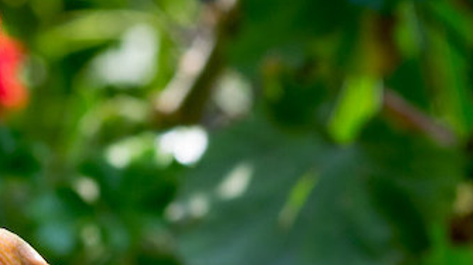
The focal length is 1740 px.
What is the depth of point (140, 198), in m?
0.48
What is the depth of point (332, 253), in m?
0.42
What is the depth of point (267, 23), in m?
0.50
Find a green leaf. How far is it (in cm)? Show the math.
Pixel: (309, 210)
Endpoints: (180, 233), (451, 190)
Size in pixels = √((451 - 180)² + (233 - 190)²) = 274 px
Real size ≈ 6.9 cm
Depth = focal length · real size / size in pixels = 1740 · 6.9 / 274 = 43.8 cm
